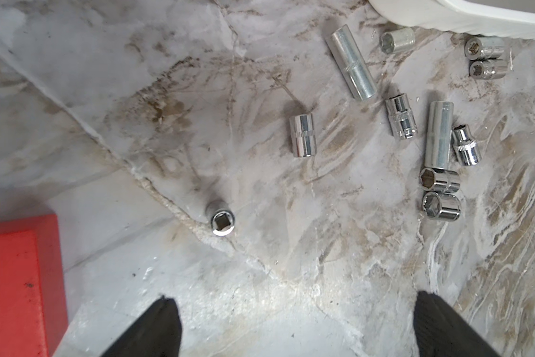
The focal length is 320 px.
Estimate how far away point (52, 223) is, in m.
0.16
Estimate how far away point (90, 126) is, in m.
0.17
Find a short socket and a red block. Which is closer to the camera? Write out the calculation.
Short socket: at (402, 121), depth ≈ 22.4 cm
Red block: at (8, 271), depth ≈ 13.5 cm
Comparison: 13.5 < 22.4
Closer to the camera: red block
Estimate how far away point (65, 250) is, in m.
0.17
